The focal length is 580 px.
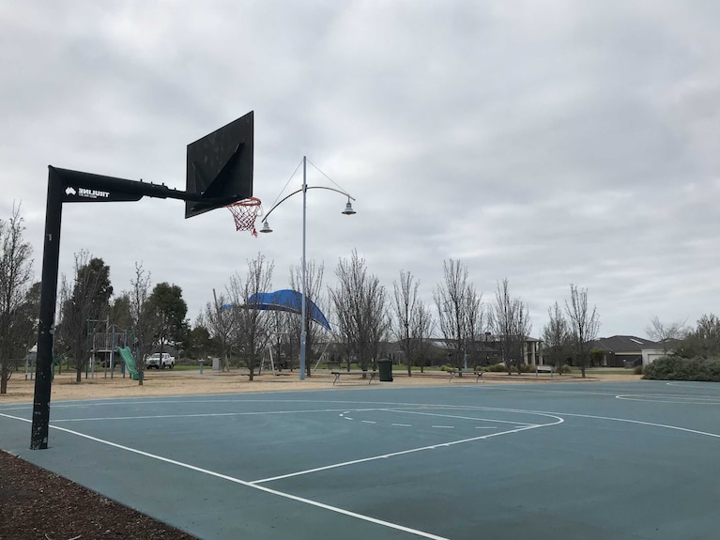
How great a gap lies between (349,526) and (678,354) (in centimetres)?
4899

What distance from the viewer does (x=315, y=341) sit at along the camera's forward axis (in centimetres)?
4883

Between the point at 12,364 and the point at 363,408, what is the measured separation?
14779mm

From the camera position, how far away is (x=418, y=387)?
28.6 metres

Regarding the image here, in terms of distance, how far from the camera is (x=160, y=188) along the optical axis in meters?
10.5

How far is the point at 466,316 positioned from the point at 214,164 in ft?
133

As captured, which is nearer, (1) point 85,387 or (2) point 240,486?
(2) point 240,486

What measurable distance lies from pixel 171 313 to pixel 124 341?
27078 millimetres

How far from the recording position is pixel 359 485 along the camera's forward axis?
6904 millimetres

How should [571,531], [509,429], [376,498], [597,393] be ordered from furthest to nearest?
[597,393] > [509,429] > [376,498] > [571,531]

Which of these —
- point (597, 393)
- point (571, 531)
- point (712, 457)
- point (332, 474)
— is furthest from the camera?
point (597, 393)

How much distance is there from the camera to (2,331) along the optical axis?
22.0 metres

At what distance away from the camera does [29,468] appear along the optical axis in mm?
7822

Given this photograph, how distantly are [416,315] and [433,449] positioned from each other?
4058 centimetres

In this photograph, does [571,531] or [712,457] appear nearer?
[571,531]

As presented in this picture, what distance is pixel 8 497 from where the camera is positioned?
246 inches

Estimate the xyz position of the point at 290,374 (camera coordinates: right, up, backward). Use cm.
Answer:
(-547, -819, -4569)

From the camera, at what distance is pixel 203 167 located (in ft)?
37.4

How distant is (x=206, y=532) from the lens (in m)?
4.99

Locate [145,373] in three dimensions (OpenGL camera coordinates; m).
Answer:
(-16.78, -8.10, -45.28)

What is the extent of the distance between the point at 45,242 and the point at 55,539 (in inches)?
240

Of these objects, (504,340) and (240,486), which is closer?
(240,486)

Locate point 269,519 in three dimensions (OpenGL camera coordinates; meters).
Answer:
(-0.84, -2.34, -5.43)
